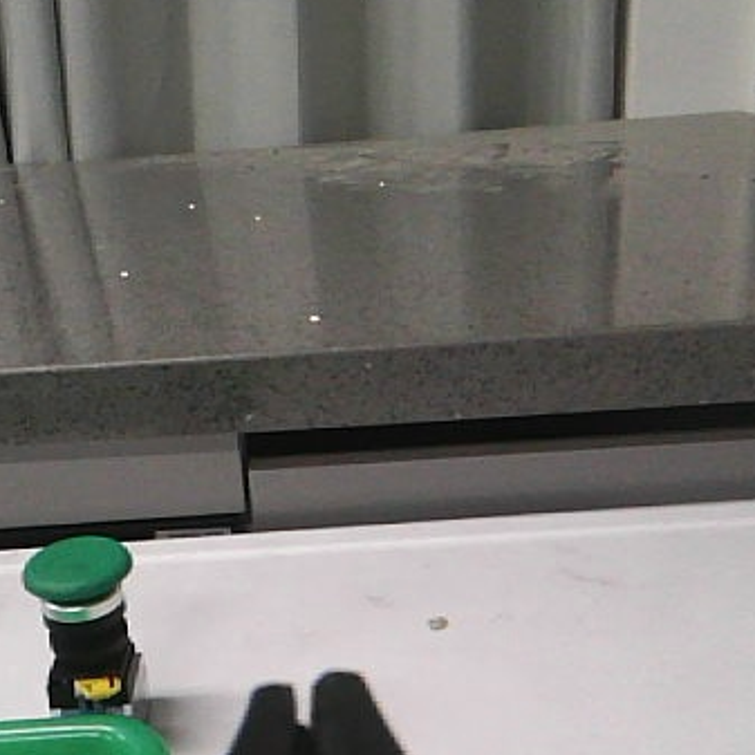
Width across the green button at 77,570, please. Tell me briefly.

A gripper closing on the green button at 77,570 needs an opening of about 0.037 meters.

